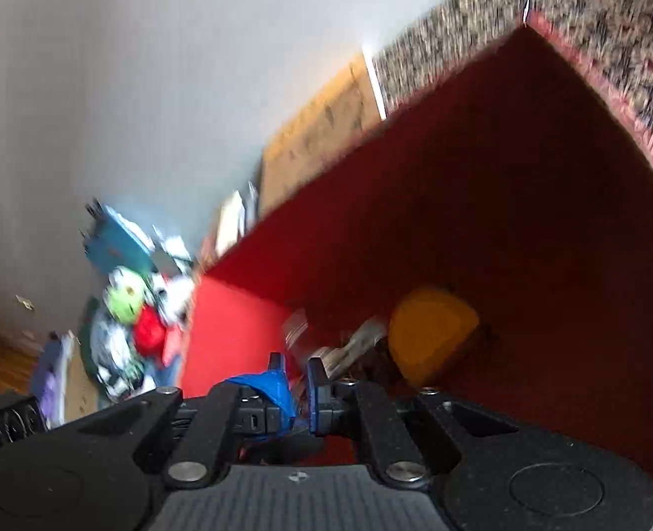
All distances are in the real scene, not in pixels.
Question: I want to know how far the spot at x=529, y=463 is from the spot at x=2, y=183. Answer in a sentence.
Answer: The straight-line distance between the spot at x=529, y=463 and the spot at x=2, y=183 is 1091mm.

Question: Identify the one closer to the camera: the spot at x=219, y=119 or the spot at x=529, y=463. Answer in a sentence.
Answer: For the spot at x=219, y=119 versus the spot at x=529, y=463, closer to the camera is the spot at x=529, y=463.

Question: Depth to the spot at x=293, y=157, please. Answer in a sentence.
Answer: The z-distance from the camera to the spot at x=293, y=157 is 541mm.

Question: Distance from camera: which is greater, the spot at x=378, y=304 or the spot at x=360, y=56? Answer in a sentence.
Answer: Ranking the spot at x=378, y=304 and the spot at x=360, y=56 by depth, the farther comes out as the spot at x=360, y=56.

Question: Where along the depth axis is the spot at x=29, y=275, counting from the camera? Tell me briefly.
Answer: The spot at x=29, y=275 sits 1024mm from the camera.

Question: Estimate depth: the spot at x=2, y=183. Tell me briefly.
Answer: The spot at x=2, y=183 is at a depth of 666mm.

